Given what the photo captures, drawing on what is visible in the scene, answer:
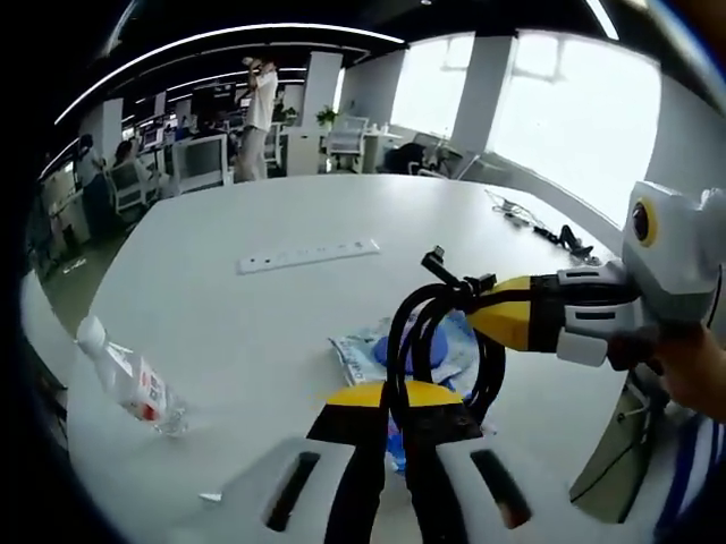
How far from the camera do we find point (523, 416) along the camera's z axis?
10.15 inches

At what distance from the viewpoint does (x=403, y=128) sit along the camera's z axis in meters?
3.374

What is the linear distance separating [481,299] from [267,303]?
32.4 centimetres

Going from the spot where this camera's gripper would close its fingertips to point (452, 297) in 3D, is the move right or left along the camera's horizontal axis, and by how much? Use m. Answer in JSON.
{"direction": "right", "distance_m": 0.044}

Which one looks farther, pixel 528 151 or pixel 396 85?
pixel 396 85

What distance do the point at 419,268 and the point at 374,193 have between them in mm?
439

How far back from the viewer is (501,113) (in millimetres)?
1990

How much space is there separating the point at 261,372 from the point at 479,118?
311.0cm

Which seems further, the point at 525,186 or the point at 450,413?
the point at 525,186

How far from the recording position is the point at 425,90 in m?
2.848

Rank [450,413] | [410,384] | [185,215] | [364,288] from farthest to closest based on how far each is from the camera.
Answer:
[185,215], [364,288], [410,384], [450,413]

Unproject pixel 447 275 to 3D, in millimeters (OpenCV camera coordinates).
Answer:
(39, -2, 152)

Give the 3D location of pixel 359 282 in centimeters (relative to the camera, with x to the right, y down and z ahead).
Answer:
(-4.9, 0.6, 42.7)

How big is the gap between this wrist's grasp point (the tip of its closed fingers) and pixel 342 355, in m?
0.172

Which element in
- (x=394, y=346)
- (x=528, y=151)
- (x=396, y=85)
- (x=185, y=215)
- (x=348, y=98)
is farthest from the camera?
(x=348, y=98)

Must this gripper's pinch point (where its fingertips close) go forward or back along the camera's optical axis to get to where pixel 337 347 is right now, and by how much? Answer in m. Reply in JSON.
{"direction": "forward", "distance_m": 0.166}

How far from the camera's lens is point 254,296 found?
14.02 inches

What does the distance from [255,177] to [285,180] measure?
5.538ft

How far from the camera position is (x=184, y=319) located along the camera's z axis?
0.283 m

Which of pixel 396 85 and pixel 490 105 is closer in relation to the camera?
pixel 490 105

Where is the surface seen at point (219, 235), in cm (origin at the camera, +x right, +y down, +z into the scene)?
(-40.7, -10.8, 47.5)

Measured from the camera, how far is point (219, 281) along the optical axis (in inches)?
14.31

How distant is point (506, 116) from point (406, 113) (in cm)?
197.2

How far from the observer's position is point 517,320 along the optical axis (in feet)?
0.406

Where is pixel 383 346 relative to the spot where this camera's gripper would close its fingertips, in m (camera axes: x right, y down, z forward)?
(-0.001, 0.040, 0.192)

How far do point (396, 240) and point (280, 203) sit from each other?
1.226 feet

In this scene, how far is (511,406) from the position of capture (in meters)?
0.272
